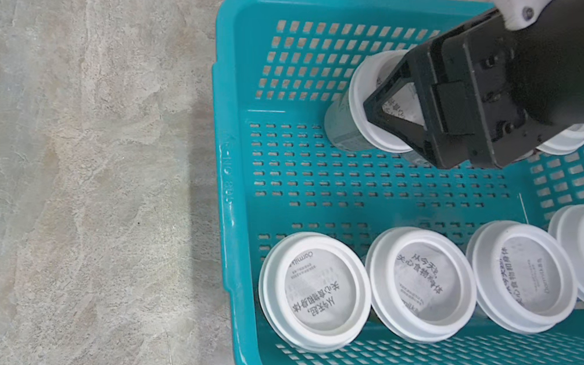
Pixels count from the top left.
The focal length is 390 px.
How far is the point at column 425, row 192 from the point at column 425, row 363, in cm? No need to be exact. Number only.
16
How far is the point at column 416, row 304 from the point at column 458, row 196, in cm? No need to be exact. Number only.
16
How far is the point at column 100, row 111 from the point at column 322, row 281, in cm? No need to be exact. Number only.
23
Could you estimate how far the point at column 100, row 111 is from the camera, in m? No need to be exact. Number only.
0.32
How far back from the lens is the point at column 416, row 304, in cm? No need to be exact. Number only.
28
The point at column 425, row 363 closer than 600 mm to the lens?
Yes
